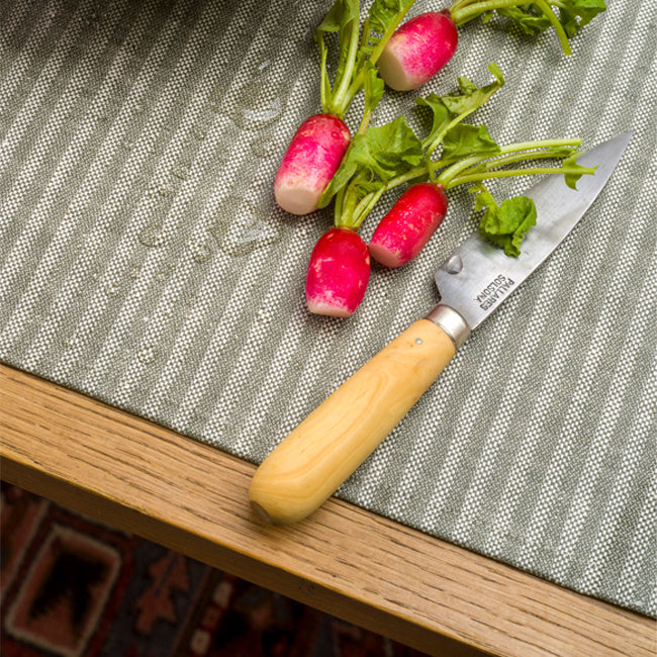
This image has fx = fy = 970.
Along the camera's viewing axis, the stainless steel blade located at (553, 223) is 0.372 m out.
The camera is separated from point (456, 273) by 0.362 m.
The camera is separated from the paring knife located at (418, 351) by 0.340 m.
The camera is separated from the wooden knife handle located at (348, 426) by 0.329 m.
